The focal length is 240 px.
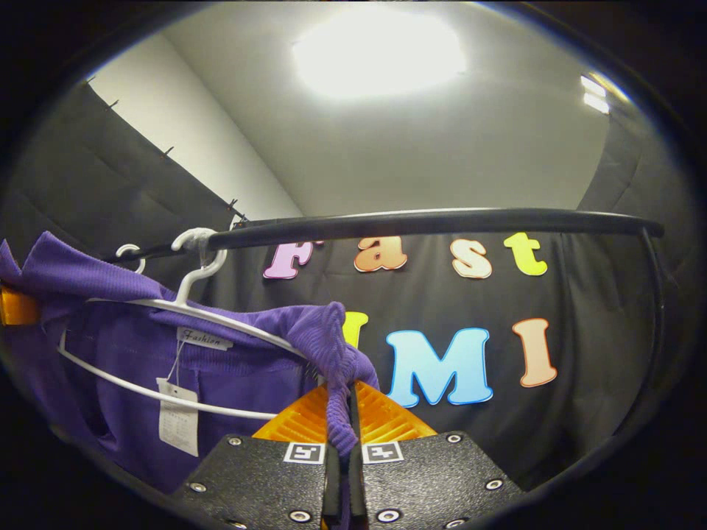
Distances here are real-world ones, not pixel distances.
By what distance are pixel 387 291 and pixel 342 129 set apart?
1.92m

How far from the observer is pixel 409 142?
6.473 feet

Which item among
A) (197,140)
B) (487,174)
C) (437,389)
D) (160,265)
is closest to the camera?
(437,389)

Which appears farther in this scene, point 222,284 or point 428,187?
point 428,187

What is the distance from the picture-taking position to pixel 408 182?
2493 mm

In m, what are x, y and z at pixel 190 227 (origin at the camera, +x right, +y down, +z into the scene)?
(-0.839, -0.230, 0.999)

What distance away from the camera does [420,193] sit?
2622mm

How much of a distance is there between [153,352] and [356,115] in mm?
2297

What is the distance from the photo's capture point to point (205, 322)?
0.17m

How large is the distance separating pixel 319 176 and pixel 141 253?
262.0 cm

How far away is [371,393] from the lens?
0.374 feet

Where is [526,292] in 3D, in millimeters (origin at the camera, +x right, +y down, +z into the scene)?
(661, 113, 718)

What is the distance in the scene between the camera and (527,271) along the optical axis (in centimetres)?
78.6

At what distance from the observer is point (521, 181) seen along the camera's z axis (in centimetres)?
203.5

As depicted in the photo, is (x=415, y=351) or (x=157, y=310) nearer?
(x=157, y=310)

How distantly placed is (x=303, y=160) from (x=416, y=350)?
2458 millimetres

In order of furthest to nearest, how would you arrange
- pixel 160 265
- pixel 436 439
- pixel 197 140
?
pixel 197 140 > pixel 160 265 > pixel 436 439

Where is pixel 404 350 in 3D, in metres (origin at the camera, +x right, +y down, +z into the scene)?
(0.160, 0.298, 0.673)

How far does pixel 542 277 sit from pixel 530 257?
129mm

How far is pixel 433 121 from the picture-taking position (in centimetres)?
168.4

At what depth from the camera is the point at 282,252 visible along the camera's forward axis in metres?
1.08

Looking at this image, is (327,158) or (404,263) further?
(327,158)

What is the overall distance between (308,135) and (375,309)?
2.11m
